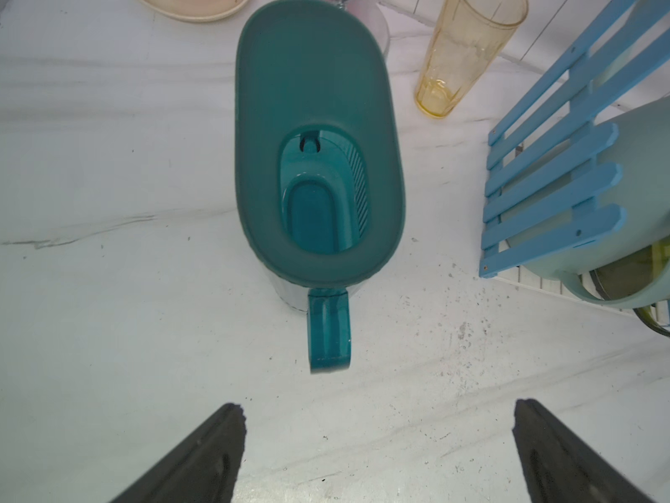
**the camera and pixel x=609, y=347 less than 200 millimeters apart?**
No

**which is nearer, the teal can at x=318, y=87 or pixel x=165, y=296**
teal can at x=318, y=87

**Check whether the distance from the camera to pixel x=472, y=200 is below 500 millimeters.**
Yes

**I want to know how far pixel x=369, y=413 is from the camera. [millimeters] Just the number.**
285

**Pick the farther one: pixel x=436, y=281 or pixel x=236, y=464.**
pixel x=436, y=281

**Camera distance of pixel x=137, y=302? [millimeters] Just the number.**
282

